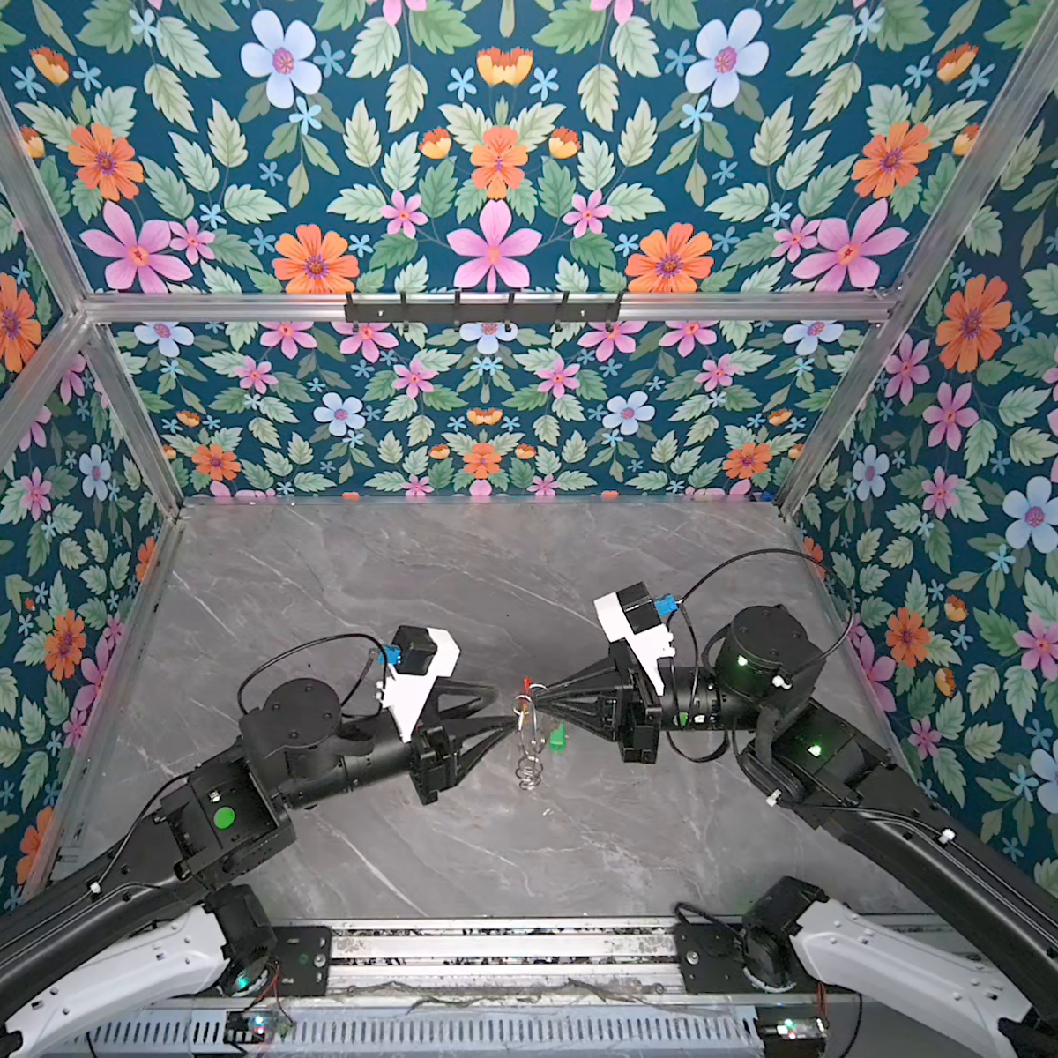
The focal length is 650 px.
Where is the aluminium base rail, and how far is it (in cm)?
(596, 959), 77.1 cm
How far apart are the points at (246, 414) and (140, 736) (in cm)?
54.4
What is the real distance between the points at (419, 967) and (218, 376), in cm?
90.6
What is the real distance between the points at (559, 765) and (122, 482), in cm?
86.4
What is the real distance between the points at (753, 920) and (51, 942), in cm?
64.5
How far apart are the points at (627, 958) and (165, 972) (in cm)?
51.5
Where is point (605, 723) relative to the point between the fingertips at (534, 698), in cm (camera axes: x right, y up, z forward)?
6.1, -1.9, -1.4
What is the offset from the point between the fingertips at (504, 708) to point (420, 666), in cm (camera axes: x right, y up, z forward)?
-7.5, 5.1, -7.9
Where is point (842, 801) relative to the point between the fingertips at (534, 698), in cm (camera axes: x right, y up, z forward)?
21.8, -5.6, -10.4
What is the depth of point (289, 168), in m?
0.81
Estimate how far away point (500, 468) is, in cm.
121.8
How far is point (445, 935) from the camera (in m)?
0.78
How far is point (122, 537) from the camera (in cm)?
111.1
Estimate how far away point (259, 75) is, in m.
0.74
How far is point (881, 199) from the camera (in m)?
0.85
